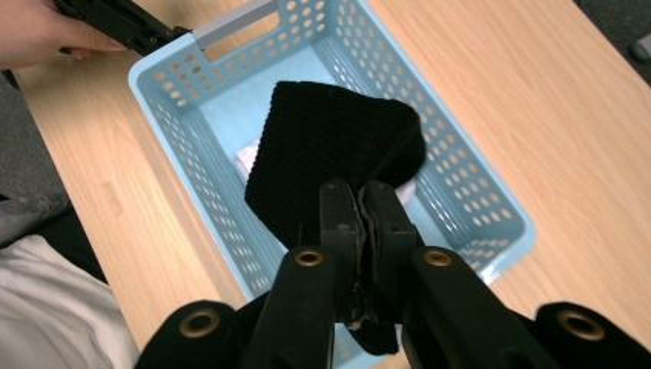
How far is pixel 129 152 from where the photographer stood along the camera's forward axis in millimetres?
342

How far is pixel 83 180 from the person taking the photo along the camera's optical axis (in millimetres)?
335

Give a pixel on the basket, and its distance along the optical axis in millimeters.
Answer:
(492, 223), 290 millimeters

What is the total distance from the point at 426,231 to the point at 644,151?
0.255m

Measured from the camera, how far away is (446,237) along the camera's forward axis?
1.074 feet

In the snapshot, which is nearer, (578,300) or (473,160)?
(473,160)

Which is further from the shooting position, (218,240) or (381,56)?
(381,56)

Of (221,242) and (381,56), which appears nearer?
(221,242)

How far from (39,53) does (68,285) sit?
236 millimetres

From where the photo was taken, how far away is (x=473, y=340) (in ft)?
0.162

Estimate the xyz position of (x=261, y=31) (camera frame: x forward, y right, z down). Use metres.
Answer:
(0.377, -0.071, -0.174)

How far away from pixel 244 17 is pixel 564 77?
0.347 m

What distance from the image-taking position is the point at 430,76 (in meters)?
0.366

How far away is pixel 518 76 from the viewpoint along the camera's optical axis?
1.207 ft

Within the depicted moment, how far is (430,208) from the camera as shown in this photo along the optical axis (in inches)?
13.11

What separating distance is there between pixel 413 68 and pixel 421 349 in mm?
253

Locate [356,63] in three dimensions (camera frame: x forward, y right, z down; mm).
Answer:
(353, 35, -129)

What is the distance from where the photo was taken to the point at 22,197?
1.437ft

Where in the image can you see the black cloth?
(330, 145)
